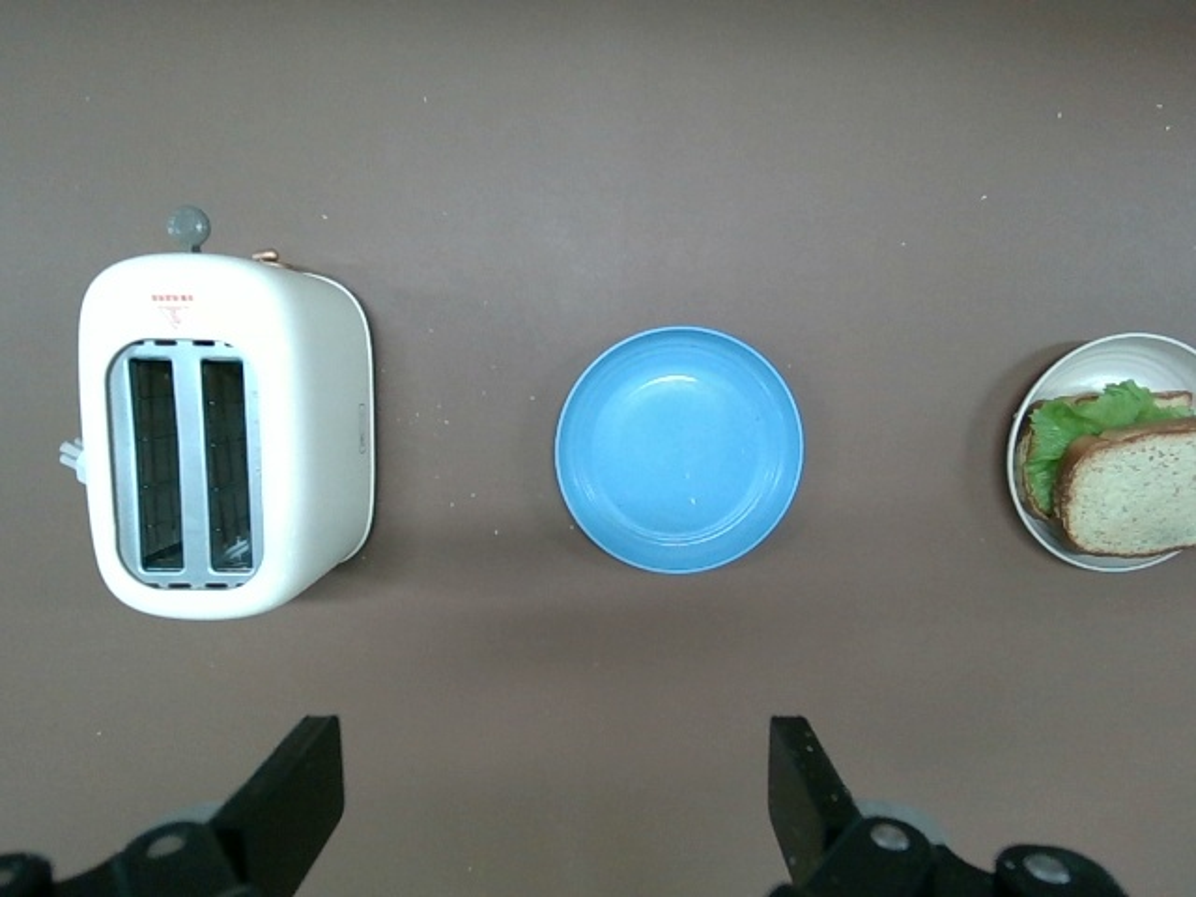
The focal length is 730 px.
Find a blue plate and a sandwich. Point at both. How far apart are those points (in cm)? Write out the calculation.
Blue plate: pixel (679, 434), depth ≈ 59.3 cm
Sandwich: pixel (1103, 458), depth ≈ 54.7 cm
Offset across the image ≈ 32.0 cm
Depth offset = 59.3 − 54.7 = 4.6 cm
Straight-line distance = √(offset across the image² + depth offset²) = √(32.0² + 4.6²) = 32.3 cm
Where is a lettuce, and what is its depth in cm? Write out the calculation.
Location: (1060, 421)
Opposite edges: (1026, 471), (1146, 389)
Apparent size = √((1146 − 1026)² + (471 − 389)²) = 145 px
Physical size ≈ 11.1 cm
Depth = focal length × physical size ÷ apparent size = 730 × 11.1 ÷ 145 = 55.9 cm
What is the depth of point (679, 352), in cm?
57.8
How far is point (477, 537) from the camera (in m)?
0.604
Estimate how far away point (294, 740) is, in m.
0.137
